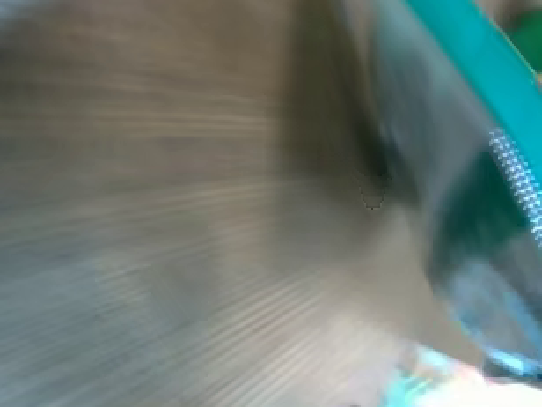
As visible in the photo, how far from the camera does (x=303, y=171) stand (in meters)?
0.211

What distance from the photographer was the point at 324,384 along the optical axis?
0.362 m

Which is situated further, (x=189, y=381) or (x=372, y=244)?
(x=372, y=244)

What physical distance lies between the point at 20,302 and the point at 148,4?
0.063 meters

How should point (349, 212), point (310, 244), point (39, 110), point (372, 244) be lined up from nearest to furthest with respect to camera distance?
point (39, 110) < point (310, 244) < point (349, 212) < point (372, 244)

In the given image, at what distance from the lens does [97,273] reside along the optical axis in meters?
0.122

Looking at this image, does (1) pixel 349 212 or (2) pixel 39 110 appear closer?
(2) pixel 39 110

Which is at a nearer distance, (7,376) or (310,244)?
(7,376)

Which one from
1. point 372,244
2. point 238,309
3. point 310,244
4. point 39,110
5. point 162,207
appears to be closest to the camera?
point 39,110

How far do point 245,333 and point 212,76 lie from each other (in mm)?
108

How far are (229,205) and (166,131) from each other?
0.043 m

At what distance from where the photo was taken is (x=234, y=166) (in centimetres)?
16.3

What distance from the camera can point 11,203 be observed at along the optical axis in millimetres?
95

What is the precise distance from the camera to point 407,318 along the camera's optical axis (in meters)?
0.586

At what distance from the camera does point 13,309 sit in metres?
0.102

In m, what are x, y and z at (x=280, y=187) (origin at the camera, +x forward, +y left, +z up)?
(0.196, -0.003, 0.005)

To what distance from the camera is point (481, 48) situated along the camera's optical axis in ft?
0.347

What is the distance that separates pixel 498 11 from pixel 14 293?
437 mm

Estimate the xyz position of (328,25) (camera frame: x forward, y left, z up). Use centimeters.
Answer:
(18.8, -1.7, 5.6)

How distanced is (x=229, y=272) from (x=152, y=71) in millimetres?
81

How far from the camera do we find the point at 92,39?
0.101 m

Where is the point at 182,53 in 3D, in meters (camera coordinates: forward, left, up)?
(0.125, 0.020, 0.032)

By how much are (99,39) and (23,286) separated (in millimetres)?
48
